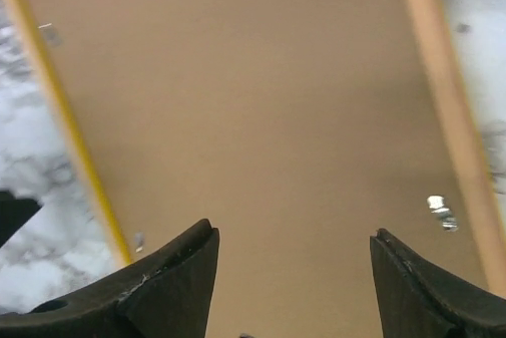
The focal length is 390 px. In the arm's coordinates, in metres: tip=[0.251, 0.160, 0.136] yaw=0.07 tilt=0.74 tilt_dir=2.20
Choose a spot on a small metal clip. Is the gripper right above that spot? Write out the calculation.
Small metal clip: at (438, 206)
Spot straight below the gripper: (381, 173)
Offset right in the picture ≈ 0.037 m
Offset up in the picture ≈ -0.016 m
Picture right, in the arm's axes = (cos(yaw), sin(yaw)) = (cos(0.07), sin(0.07)) = (0.998, 0.070)
Picture up, in the arm's axes = (-sin(yaw), cos(yaw)) = (-0.070, 0.998)
Move = offset right × picture right + offset up × picture up = 0.037 × (0.998, 0.070) + (-0.016) × (-0.070, 0.998) = (0.038, -0.013) m
Target = tip + move = (0.251, 0.160) + (0.038, -0.013) = (0.289, 0.147) m
Length of the move = √(0.038² + (-0.013)²) = 0.040 m
Lined up (within 0.02 m)? 0.040 ≥ 0.02, so no
